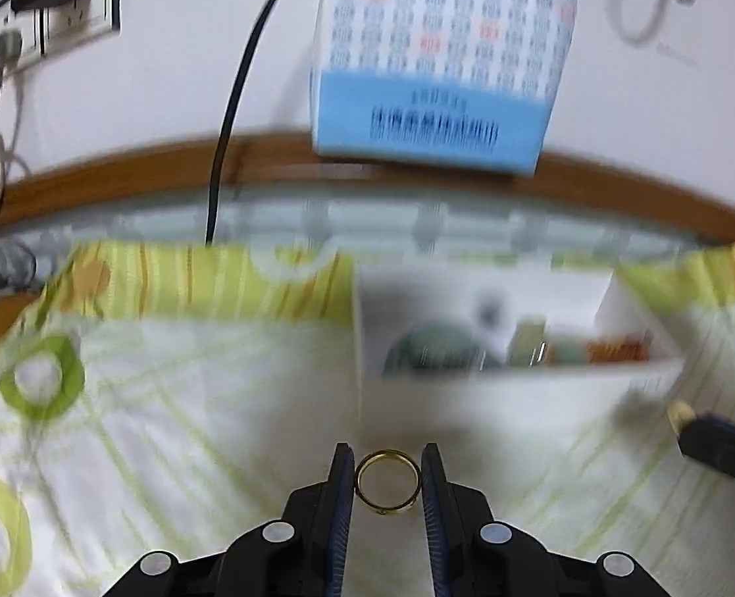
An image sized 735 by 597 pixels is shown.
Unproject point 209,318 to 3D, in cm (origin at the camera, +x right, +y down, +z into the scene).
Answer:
(-10.5, 1.1, 25.5)

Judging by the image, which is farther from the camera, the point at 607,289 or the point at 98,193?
the point at 98,193

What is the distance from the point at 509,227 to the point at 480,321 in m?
0.124

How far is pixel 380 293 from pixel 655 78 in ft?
1.050

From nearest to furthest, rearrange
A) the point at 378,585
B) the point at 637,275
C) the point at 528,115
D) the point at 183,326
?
the point at 378,585, the point at 528,115, the point at 183,326, the point at 637,275

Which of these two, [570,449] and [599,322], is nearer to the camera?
[570,449]

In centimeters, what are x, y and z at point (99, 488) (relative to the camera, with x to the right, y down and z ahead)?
(-13.5, 8.8, 15.2)

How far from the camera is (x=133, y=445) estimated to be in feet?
0.573

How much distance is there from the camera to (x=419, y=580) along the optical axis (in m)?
0.134

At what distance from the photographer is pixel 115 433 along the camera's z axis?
0.586 ft

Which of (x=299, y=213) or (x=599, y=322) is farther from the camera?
(x=299, y=213)

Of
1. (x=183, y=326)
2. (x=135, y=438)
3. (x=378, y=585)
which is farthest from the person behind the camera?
(x=183, y=326)

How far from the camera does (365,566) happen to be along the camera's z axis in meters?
0.139

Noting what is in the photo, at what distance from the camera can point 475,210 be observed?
33.9 cm

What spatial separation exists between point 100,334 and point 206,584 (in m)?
0.233

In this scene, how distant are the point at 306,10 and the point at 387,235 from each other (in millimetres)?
203

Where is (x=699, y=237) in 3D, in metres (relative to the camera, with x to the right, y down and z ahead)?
(0.352, -0.080, 0.324)

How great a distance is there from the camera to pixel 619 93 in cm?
27.2

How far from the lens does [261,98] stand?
0.284 metres

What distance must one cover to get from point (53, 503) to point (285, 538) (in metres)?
0.167

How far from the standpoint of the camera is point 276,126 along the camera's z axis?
0.298 metres

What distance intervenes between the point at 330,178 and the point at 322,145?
5.3 centimetres

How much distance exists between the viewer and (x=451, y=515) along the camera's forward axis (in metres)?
0.080
